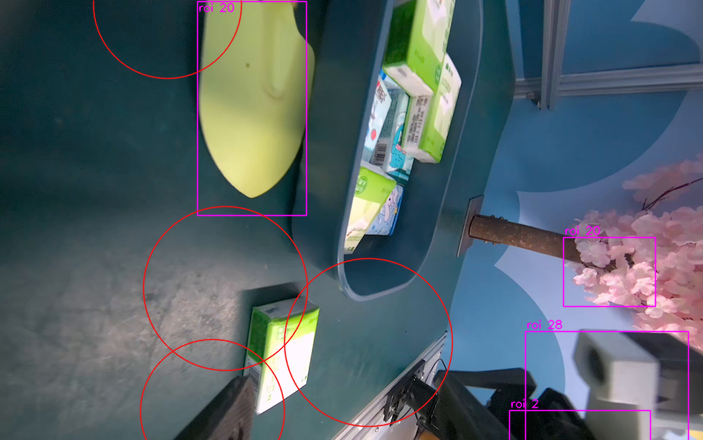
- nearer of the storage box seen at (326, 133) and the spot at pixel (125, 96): the spot at pixel (125, 96)
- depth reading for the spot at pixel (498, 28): 462 mm
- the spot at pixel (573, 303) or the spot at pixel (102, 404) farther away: the spot at pixel (573, 303)
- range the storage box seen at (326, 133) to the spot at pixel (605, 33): 735 mm
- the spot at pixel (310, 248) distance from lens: 175 mm
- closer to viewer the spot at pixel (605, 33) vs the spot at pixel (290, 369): the spot at pixel (290, 369)
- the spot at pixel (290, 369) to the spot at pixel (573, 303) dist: 795 mm
